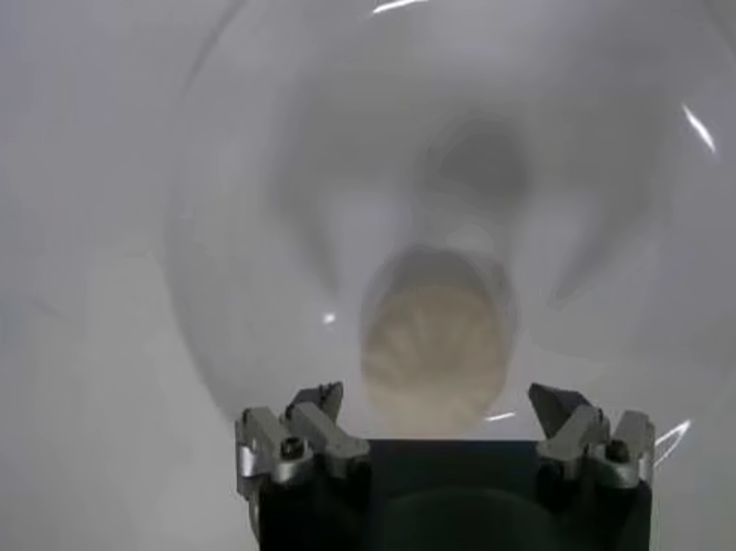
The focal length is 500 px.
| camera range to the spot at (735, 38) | 256 mm. |
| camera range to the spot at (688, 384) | 275 mm. |
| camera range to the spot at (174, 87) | 279 mm. |
